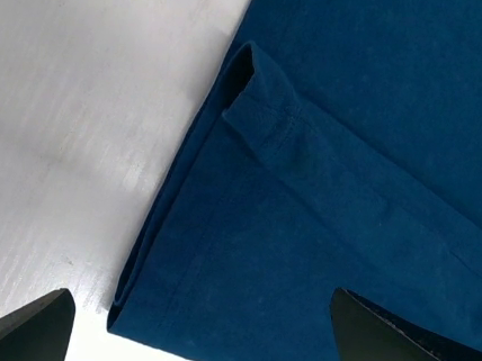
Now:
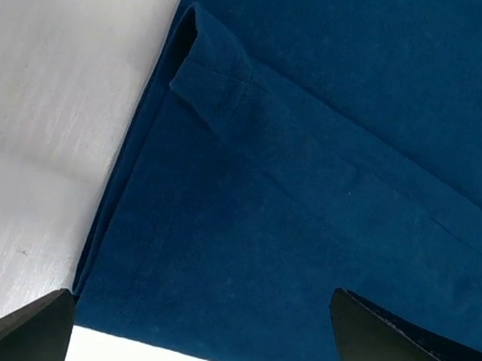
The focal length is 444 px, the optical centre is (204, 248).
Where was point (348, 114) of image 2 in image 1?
[380, 148]
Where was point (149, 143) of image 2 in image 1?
[196, 166]
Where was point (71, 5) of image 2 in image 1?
[135, 35]
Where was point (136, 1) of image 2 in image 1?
[194, 35]
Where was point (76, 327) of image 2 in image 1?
[115, 336]
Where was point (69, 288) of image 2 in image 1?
[109, 299]
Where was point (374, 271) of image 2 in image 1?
[396, 297]
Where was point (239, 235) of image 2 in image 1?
[272, 257]
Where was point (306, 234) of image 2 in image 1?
[335, 259]
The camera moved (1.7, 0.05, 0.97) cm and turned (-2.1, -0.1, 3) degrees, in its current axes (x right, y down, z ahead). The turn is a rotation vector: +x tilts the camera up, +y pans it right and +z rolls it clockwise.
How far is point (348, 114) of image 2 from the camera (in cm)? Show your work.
In image 1: (380, 148)
Lens distortion: small
Without the rotation = (380, 148) rotated by (2.1, 0.1, -3) degrees = (377, 121)
Disparity in x = 377 - 348 = 29 px
Pixels from centre = 377 - 204 = 173 px
Depth = (focal length * move right - pixels from centre * move ahead) / disparity = (444 * 1.7 - 173 * 0.97) / 29 = (754.8 - 167.81) / 29 = 586.99 / 29 = 20.2 cm
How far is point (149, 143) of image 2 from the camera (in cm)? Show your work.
In image 1: (196, 166)
Lens distortion: small
Without the rotation = (196, 166) rotated by (2.1, 0.1, -3) degrees = (192, 150)
Disparity in x = 192 - 149 = 43 px
Pixels from centre = 192 - 204 = -12 px
Depth = (focal length * move right - pixels from centre * move ahead) / disparity = (444 * 1.7 - (-12) * 0.97) / 43 = (754.8 - (-11.64)) / 43 = 766.44 / 43 = 17.8 cm
